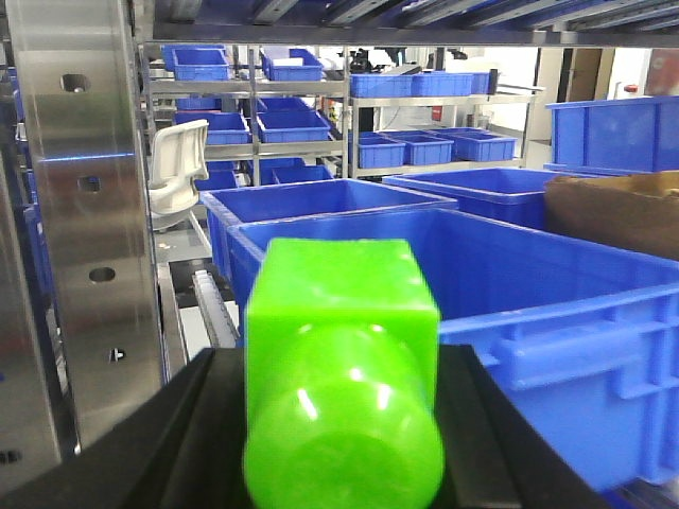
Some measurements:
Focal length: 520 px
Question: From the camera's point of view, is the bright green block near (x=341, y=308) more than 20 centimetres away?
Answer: no

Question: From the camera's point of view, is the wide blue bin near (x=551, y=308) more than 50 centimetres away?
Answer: no

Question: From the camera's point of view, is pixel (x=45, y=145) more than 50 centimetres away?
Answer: no

